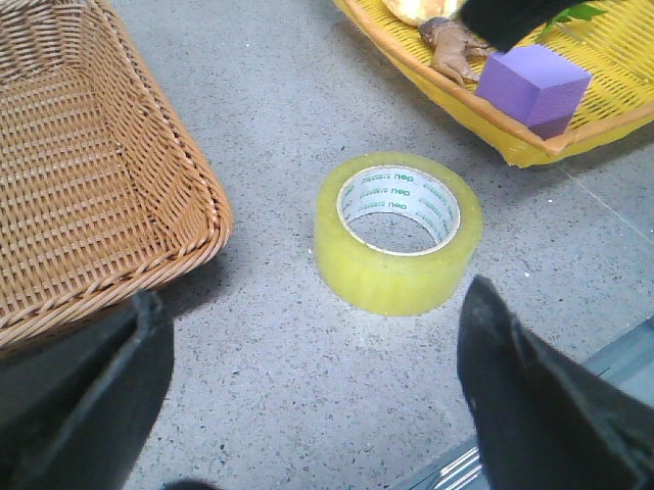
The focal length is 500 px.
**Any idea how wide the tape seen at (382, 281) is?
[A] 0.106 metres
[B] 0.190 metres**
A

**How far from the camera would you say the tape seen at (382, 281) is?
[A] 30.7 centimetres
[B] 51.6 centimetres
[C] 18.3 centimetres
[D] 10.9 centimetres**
A

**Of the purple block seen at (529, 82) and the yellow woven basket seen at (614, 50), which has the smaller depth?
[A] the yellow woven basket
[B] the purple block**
B

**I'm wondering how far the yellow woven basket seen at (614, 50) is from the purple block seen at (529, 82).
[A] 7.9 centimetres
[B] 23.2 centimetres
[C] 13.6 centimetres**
B

